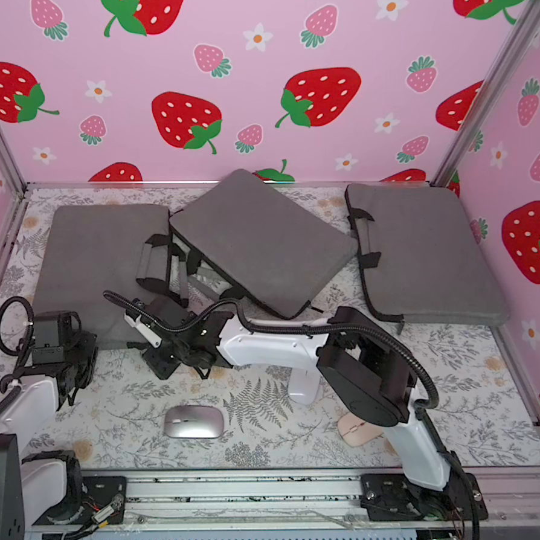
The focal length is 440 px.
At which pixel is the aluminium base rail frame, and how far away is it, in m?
(164, 502), 0.768 m
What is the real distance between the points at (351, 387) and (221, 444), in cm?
40.8
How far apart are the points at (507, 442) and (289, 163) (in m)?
0.782
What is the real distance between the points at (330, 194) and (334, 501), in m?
0.737
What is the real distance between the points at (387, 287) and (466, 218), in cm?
32.9
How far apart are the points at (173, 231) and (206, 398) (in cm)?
40.3
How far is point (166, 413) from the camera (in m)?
0.848
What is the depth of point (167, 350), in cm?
77.6
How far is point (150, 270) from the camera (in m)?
1.021
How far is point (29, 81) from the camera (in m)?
1.027
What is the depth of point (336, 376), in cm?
50.2
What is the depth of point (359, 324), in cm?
54.4
